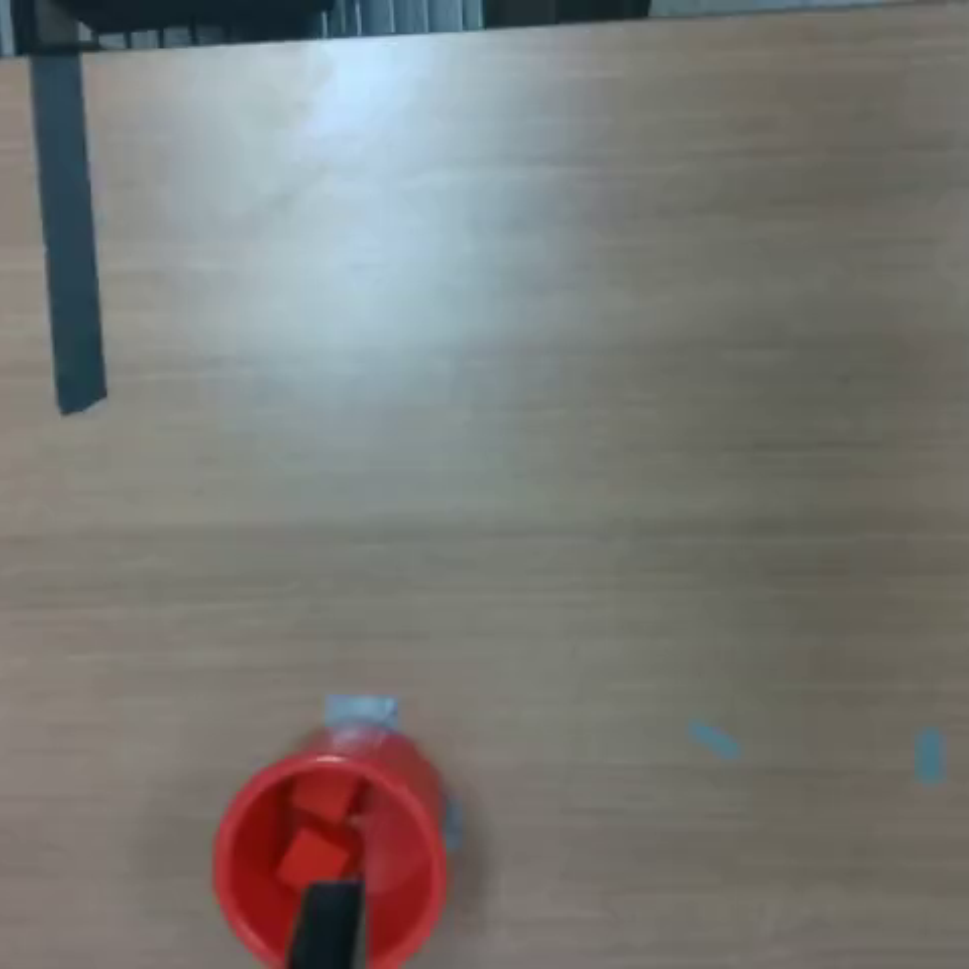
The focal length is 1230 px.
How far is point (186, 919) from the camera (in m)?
0.585
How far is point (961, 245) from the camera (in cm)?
52.5
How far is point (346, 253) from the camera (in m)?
0.546
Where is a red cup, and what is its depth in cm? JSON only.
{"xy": [348, 806], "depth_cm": 56.3}
